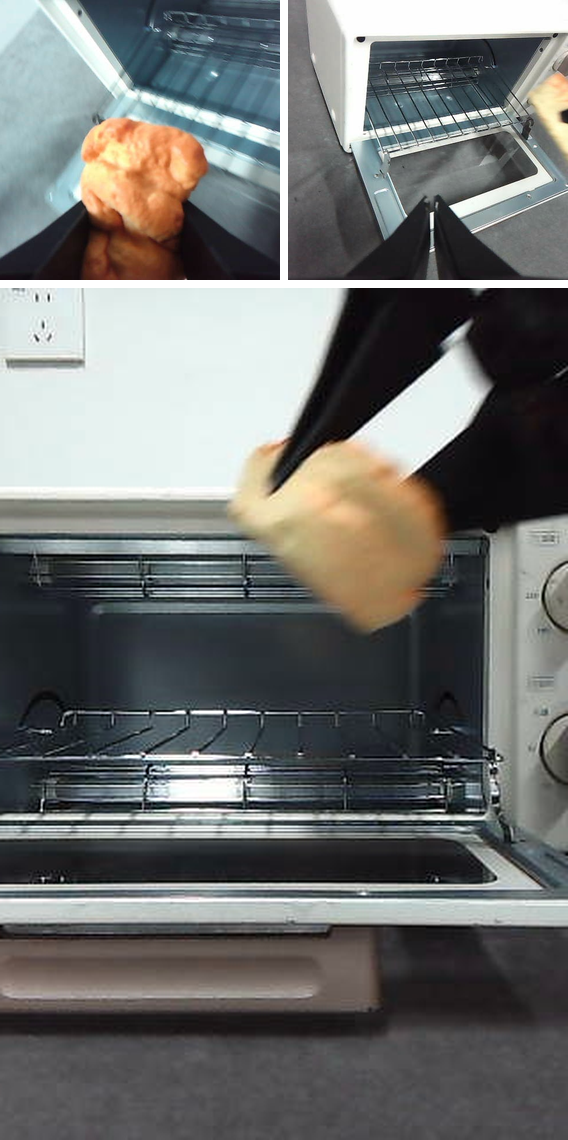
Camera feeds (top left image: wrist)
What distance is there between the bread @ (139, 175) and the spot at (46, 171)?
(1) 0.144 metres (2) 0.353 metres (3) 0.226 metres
2
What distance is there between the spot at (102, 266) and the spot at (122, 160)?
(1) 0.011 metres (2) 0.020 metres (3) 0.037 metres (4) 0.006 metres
3
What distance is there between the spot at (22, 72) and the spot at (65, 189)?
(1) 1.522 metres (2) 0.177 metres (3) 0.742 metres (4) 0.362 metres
4
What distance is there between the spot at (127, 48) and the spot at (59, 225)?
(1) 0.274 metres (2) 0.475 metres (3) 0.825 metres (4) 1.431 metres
1
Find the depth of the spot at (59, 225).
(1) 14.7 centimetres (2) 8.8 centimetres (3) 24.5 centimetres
2
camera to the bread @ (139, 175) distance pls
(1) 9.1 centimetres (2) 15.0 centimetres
1
